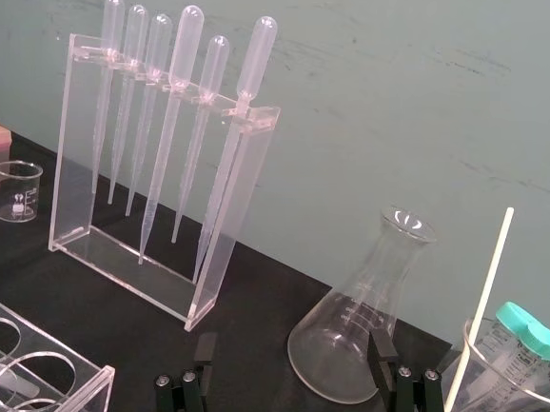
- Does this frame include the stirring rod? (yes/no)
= Yes.
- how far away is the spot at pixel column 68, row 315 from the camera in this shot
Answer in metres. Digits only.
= 0.280
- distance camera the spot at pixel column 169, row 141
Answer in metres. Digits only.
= 0.277
